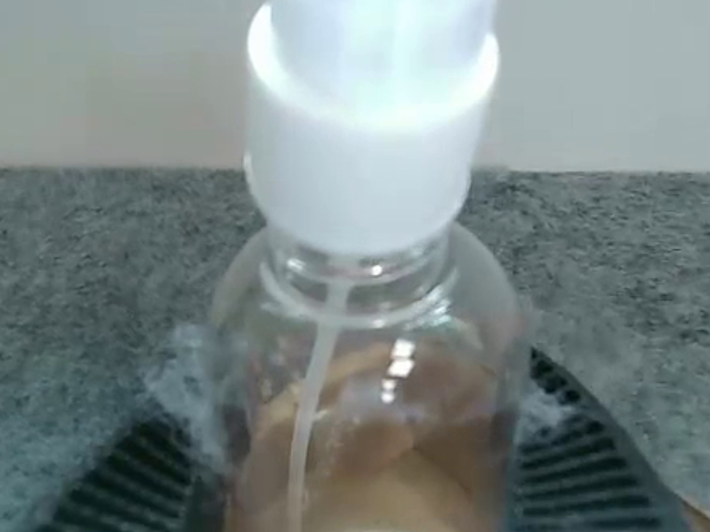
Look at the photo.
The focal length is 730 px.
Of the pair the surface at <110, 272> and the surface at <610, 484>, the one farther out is the surface at <110, 272>.
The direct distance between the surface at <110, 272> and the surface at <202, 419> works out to 147mm.
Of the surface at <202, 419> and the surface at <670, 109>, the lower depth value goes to the surface at <202, 419>.
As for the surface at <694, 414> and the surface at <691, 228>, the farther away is the surface at <691, 228>.
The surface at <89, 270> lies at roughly 241mm from the camera.
